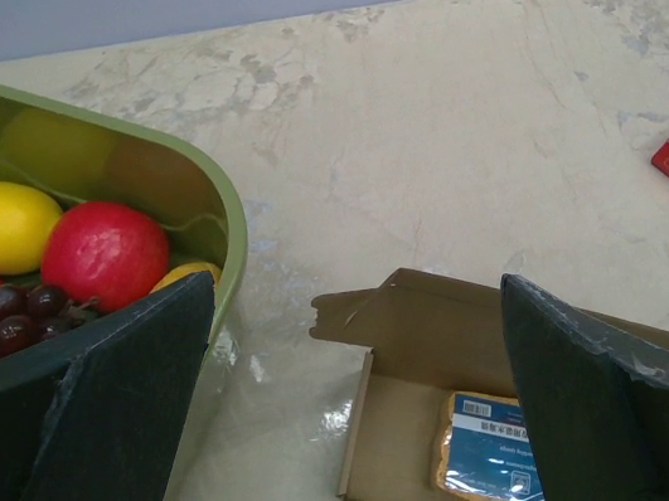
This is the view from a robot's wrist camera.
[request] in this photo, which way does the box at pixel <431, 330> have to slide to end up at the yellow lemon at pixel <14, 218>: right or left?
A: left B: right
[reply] A
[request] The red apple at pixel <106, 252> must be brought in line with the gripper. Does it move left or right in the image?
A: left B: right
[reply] B
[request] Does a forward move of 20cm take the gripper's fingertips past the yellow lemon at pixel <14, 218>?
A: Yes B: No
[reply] A
